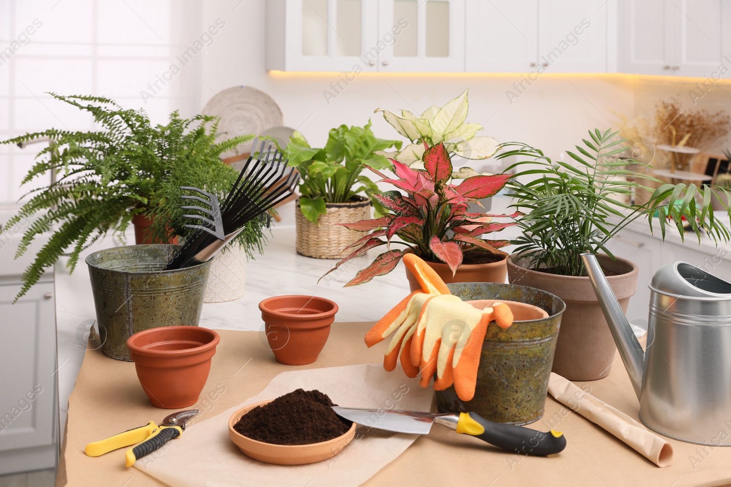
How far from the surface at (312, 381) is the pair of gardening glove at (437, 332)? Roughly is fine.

0.2 m.

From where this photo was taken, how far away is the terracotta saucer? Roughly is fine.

1.1 m.

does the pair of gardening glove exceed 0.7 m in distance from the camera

Yep.

